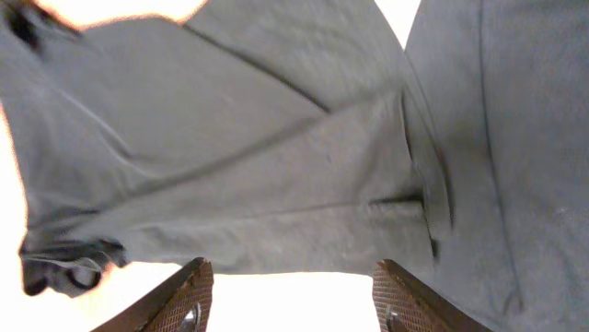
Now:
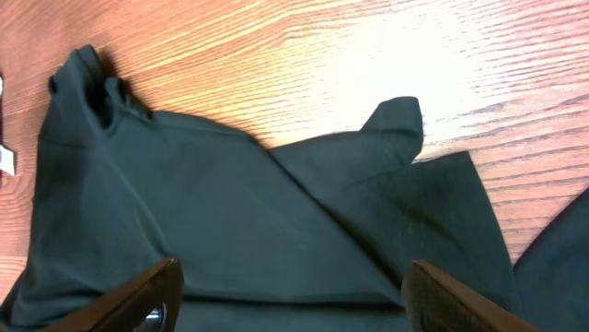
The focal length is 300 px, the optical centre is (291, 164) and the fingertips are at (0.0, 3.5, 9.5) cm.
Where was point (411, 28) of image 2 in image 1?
out of view
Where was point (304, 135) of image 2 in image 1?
out of view
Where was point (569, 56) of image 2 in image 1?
out of view
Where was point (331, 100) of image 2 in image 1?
out of view
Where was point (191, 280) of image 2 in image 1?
[157, 173]
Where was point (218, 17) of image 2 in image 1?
out of view
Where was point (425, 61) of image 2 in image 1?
out of view
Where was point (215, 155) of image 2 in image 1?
[141, 47]
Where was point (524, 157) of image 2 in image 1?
out of view
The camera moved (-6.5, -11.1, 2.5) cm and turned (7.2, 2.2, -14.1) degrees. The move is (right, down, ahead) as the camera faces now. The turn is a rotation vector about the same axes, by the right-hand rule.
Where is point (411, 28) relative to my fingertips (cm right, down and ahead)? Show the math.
In image 1: out of view, so can't triangulate
Depth by eye ≈ 22.1 cm
Right of the camera ≈ 8.9 cm
Down from the camera ≈ -10.2 cm
From the fingertips = (right, down, depth) - fingertips = (8.9, -10.2, 22.1) - (0.0, 3.5, 9.5) = (8.9, -13.7, 12.6) cm
Is that point where the fingertips would close? no
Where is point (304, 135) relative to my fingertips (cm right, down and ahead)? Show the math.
In image 1: out of view, so can't triangulate
Depth by eye ≈ 26.1 cm
Right of the camera = (x - centre x) · depth / focal length = (304 - 291) · 26.1 / 300 = 1.1 cm
Down from the camera = (y - centre y) · depth / focal length = (135 - 164) · 26.1 / 300 = -2.5 cm
From the fingertips = (right, down, depth) - fingertips = (1.1, -2.5, 26.1) - (0.0, 3.5, 9.5) = (1.1, -6.0, 16.6) cm
Is that point where the fingertips would close? no
